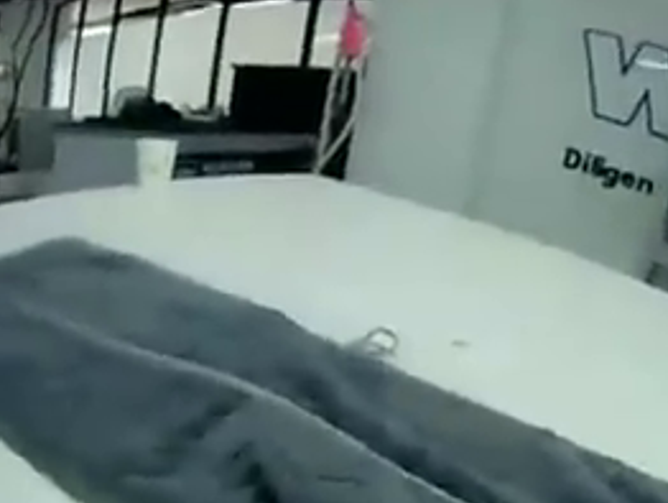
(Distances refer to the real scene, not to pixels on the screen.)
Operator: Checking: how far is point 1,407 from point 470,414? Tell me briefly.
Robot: Best guess: 0.9 feet.
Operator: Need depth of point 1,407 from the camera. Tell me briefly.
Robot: Somewhere near 0.8 feet.
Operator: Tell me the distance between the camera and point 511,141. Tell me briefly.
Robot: Somewhere near 8.5 feet.
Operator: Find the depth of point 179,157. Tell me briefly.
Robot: I'd say 7.9 feet.
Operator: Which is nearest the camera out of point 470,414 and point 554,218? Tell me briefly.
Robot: Point 470,414.
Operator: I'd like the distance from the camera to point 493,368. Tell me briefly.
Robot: 1.3 feet, roughly.
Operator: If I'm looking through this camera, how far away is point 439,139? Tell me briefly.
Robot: Roughly 9.0 feet from the viewpoint.
